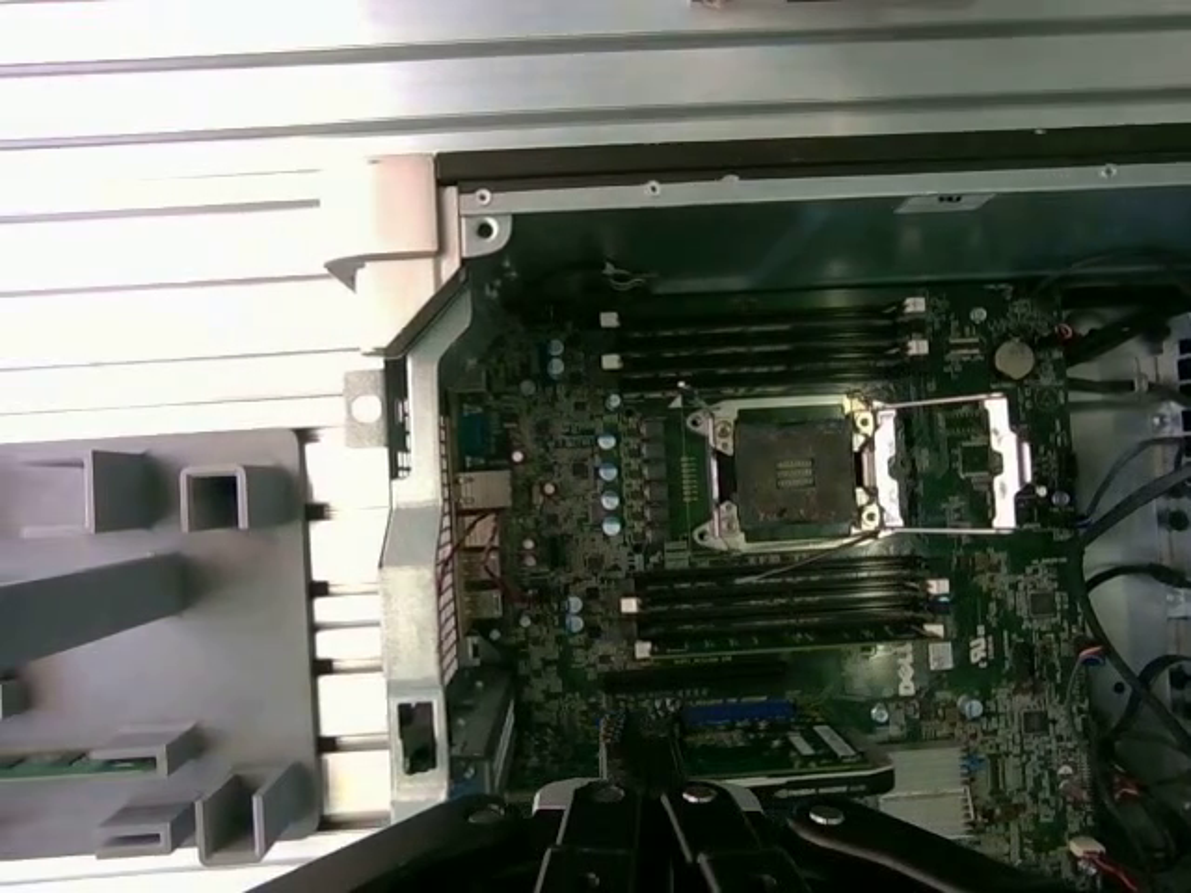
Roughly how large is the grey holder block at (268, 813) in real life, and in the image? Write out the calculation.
True span ≈ 5.4 cm
Opposite edges: (196, 824), (310, 808)
Span in the image = √((310 - 196)² + (824 - 808)²) = 115 px
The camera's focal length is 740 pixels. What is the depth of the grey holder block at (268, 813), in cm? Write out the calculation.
Depth = focal length × true span / span in the image = 740 × 5.4 / 115 = 34.7 cm
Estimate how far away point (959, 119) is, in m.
0.39
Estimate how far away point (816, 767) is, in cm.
29.2
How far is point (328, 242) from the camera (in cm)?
21.5
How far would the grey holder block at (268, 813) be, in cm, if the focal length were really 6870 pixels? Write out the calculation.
Depth = focal length × true span / span in the image = 6870 × 5.4 / 115 = 322.6 cm
